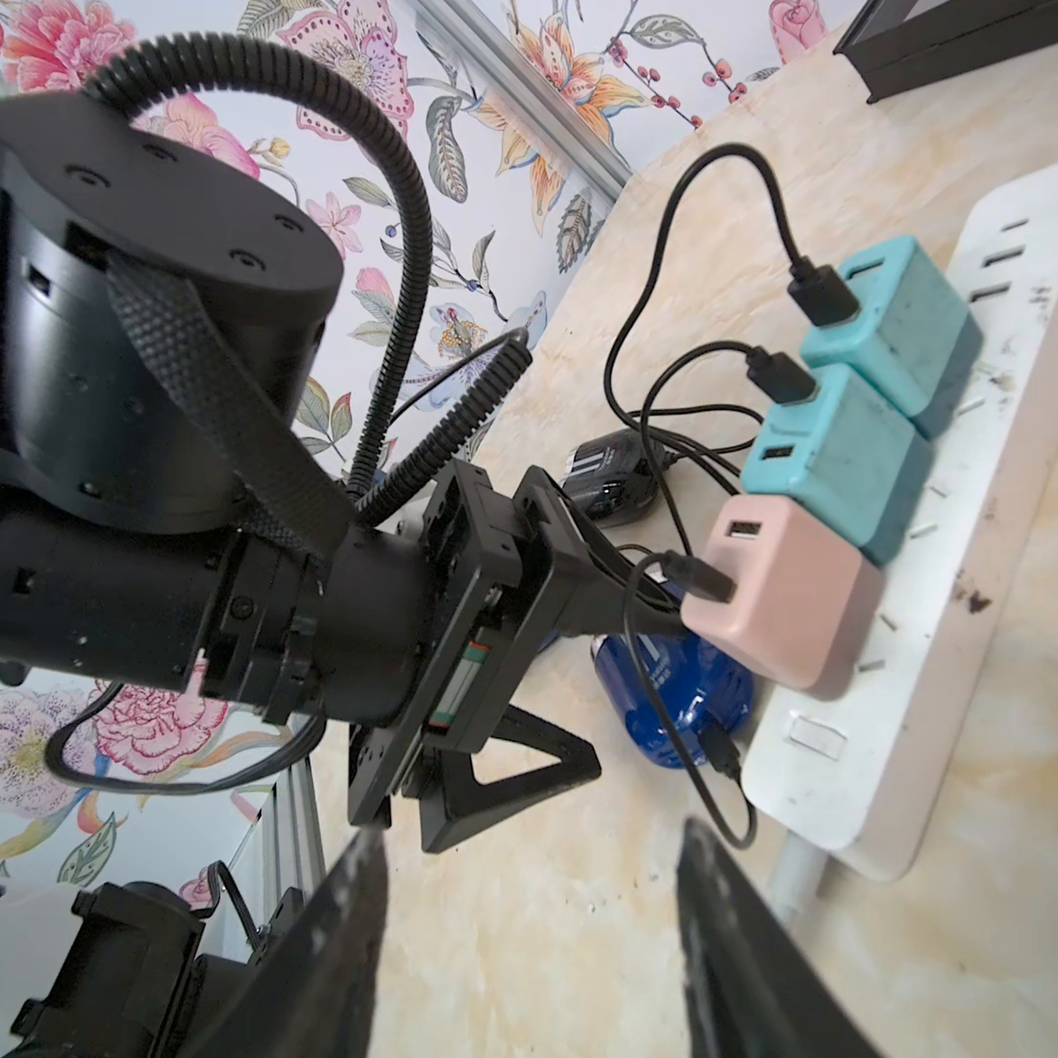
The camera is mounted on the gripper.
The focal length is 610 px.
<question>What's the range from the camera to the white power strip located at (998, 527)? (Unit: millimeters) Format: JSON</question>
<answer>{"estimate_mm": 175}</answer>
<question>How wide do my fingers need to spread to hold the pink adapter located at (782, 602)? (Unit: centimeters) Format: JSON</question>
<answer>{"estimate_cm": 5.2}</answer>
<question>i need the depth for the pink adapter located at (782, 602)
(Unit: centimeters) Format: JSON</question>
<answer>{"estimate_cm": 16.2}</answer>
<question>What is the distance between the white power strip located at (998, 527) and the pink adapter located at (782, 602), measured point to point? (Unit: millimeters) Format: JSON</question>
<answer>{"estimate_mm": 71}</answer>
